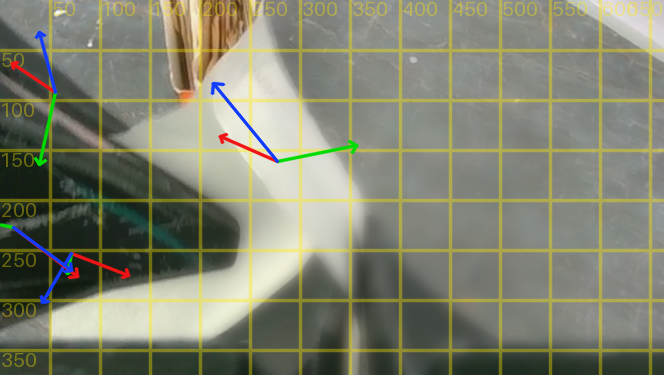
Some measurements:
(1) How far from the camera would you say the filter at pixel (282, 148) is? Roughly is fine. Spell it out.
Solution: Thirteen centimetres
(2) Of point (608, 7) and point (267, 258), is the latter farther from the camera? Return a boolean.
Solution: False
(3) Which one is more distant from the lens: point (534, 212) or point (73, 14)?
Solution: Point (73, 14)
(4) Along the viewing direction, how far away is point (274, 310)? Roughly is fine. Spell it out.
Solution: Nine centimetres
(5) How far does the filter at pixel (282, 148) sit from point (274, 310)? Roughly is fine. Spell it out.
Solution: Five centimetres
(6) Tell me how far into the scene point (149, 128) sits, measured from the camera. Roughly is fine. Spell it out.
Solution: Twelve centimetres
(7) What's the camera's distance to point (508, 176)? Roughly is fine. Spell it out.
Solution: Forty-nine centimetres
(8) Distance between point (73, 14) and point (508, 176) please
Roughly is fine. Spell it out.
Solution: Forty-one centimetres
